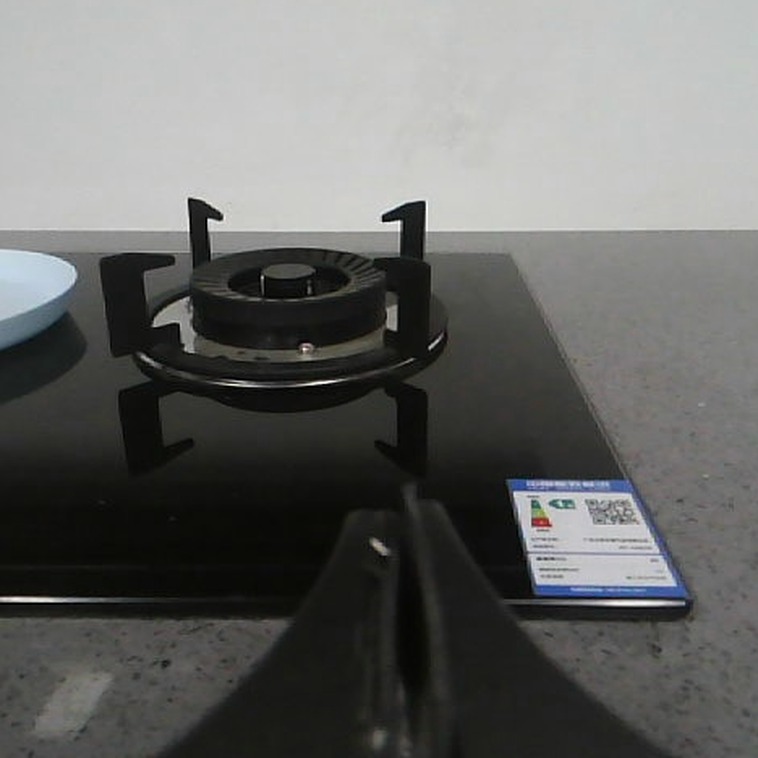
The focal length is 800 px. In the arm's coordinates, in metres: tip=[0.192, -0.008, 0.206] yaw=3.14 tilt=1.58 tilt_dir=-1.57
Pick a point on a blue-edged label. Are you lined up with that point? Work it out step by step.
Blue-edged label: at (593, 540)
Going straight down, the gripper lands: below the picture
Offset right in the picture ≈ 0.063 m
Offset up in the picture ≈ 0.128 m
Picture right, in the arm's axes = (cos(yaw), sin(yaw)) = (cos(3.14), sin(3.14)) = (-1.000, 0.002)
Picture up, in the arm's axes = (-sin(yaw), cos(yaw)) = (-0.002, -1.000)
Move = offset right × picture right + offset up × picture up = 0.063 × (-1.000, 0.002) + 0.128 × (-0.002, -1.000) = (-0.063, -0.128) m
Target = tip + move = (0.192, -0.008) + (-0.063, -0.128) = (0.129, -0.136) m
Length of the move = √((-0.063)² + (-0.128)²) = 0.143 m
Lined up (within 0.02 m)? 0.143 ≥ 0.02, so no
